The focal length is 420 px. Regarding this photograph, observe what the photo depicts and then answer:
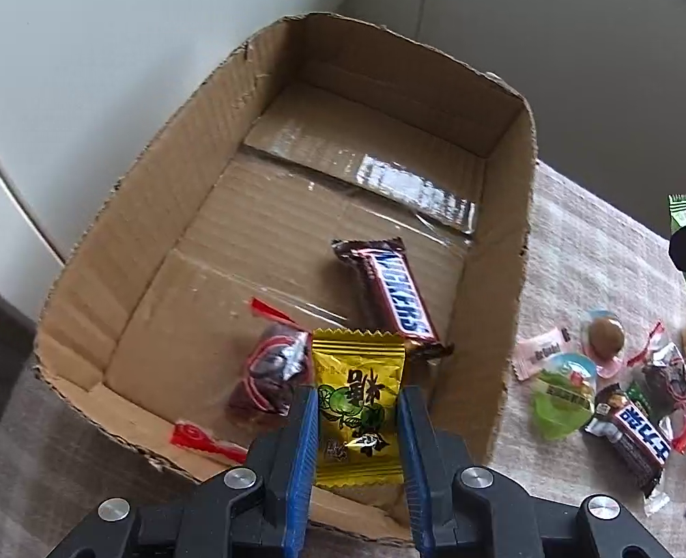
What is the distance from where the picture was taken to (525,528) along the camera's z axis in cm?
5.9

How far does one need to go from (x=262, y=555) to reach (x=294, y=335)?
0.357 feet

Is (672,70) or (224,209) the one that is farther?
(672,70)

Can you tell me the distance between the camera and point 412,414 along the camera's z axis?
101 mm

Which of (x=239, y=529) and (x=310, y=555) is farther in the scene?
(x=310, y=555)

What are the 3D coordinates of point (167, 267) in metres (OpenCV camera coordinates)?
(-0.090, -0.006, 0.203)

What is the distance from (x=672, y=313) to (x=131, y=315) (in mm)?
389

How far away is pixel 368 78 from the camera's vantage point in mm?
266

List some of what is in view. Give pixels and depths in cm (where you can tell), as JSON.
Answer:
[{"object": "cardboard box", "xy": [510, 260], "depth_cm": 18.9}, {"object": "clear red-tied candy bag", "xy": [271, 376]}, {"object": "yellow candy packet", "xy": [358, 414], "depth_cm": 11.5}]

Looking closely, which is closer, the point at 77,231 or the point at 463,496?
the point at 463,496

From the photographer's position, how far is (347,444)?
113 millimetres

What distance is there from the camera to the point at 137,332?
0.608ft

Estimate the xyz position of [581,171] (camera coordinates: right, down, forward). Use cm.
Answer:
(47.0, -21.7, 71.5)

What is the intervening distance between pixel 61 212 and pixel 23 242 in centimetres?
3.5

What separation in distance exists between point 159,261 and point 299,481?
0.156 meters

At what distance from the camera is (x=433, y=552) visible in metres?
0.063

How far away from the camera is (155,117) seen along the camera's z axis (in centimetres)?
24.3

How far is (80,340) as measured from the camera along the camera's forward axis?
15.0cm
